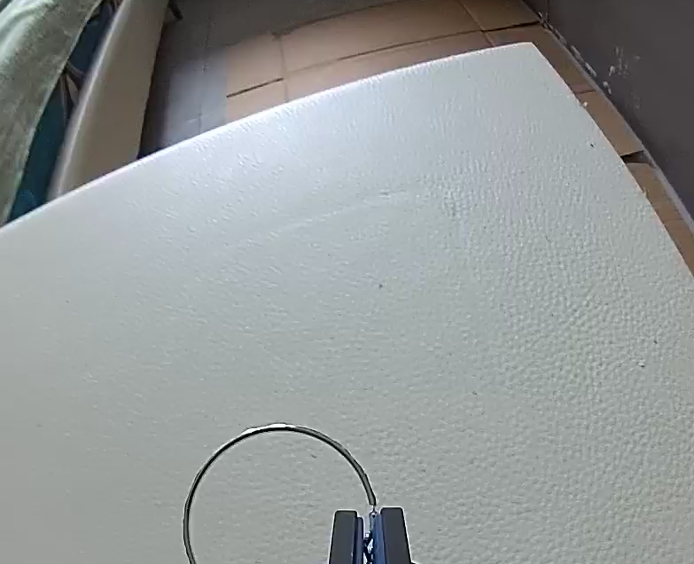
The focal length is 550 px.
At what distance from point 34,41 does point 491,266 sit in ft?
2.38

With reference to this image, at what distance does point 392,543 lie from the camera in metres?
0.10

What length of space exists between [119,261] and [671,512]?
234 millimetres

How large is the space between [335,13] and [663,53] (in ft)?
2.69

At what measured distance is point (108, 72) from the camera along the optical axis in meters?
0.83

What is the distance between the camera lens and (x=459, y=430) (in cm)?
15.3

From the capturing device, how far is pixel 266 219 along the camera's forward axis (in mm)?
222

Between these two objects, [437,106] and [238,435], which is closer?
[238,435]

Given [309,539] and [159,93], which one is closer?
[309,539]

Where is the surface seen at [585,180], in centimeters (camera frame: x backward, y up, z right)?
(-19.2, 4.2, 8.9)

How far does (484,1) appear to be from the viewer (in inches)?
44.59

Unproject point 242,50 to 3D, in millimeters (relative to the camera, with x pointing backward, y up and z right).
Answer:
(-1223, 565, -248)

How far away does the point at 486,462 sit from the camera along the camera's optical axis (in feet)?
0.47

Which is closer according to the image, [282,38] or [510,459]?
[510,459]

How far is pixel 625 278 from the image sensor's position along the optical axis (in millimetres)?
165

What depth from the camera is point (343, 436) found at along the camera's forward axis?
161 millimetres

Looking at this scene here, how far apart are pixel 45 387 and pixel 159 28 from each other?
1.24m
